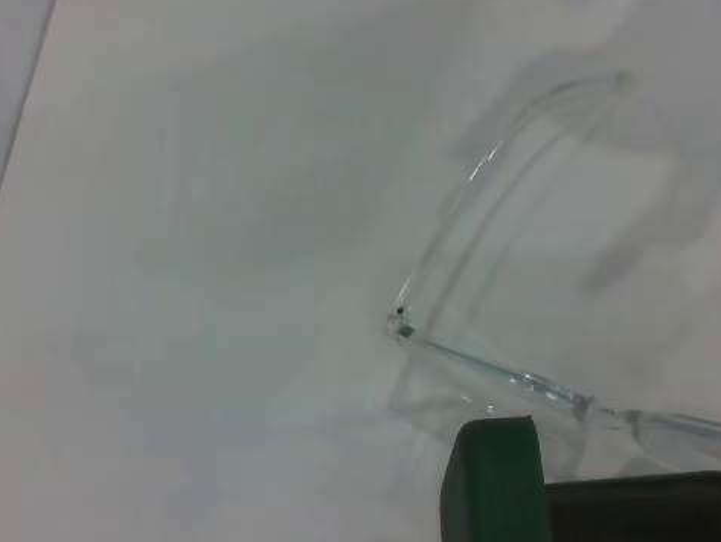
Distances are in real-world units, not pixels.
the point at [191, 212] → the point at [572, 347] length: 7 inches.
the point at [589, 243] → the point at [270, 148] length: 6 inches.
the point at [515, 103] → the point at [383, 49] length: 3 inches.
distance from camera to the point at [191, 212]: 17 inches.
